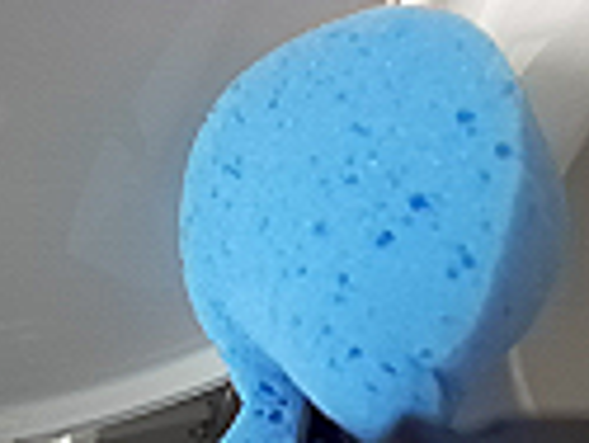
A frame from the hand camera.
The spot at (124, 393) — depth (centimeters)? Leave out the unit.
19.9
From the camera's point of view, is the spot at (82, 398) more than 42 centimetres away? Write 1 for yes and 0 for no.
0
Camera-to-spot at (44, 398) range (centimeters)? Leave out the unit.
18.5
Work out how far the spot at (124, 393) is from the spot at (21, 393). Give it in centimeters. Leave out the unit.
4.5
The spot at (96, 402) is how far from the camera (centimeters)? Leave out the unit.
19.4
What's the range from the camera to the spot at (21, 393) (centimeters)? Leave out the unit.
17.8
